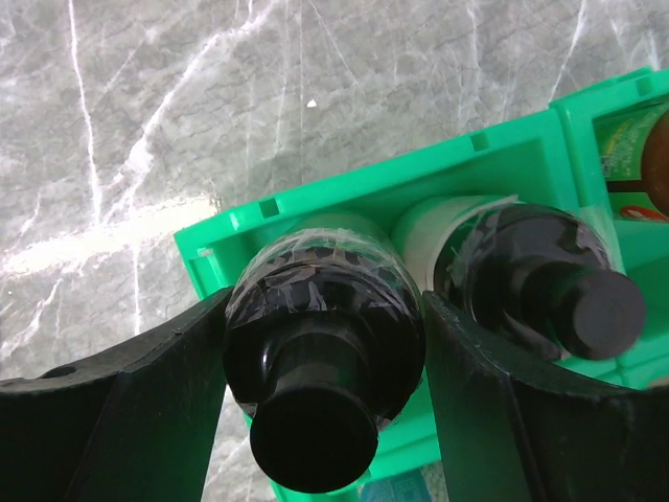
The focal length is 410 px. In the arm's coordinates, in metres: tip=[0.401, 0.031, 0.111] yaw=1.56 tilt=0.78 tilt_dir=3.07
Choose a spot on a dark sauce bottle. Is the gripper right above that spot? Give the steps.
Dark sauce bottle: at (324, 303)
Going straight down, the gripper lands at: (327, 299)
Offset right in the image ≈ -0.001 m
Offset up in the image ≈ 0.008 m
Image right, in the arm's axes = (cos(yaw), sin(yaw)) = (cos(1.56), sin(1.56)) = (0.011, 1.000)
Image up, in the arm's axes = (-sin(yaw), cos(yaw)) = (-1.000, 0.011)
Move = offset right × image right + offset up × image up = -0.001 × (0.011, 1.000) + 0.008 × (-1.000, 0.011) = (-0.008, -0.001) m
Target = tip + move = (0.401, 0.031) + (-0.008, -0.001) = (0.393, 0.030) m
Length of the move = √((-0.008)² + (-0.001)²) = 0.008 m
Lined up (within 0.02 m)? 0.008 < 0.02, so yes
